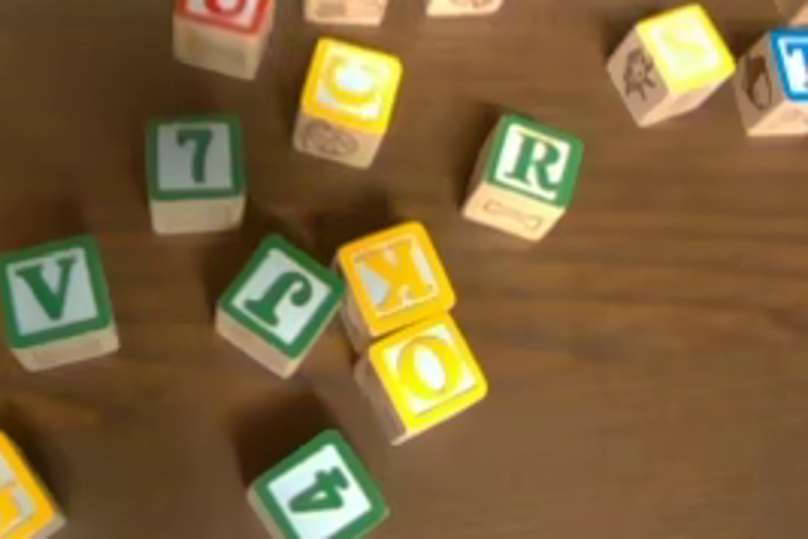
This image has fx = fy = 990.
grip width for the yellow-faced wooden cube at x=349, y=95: 29 mm
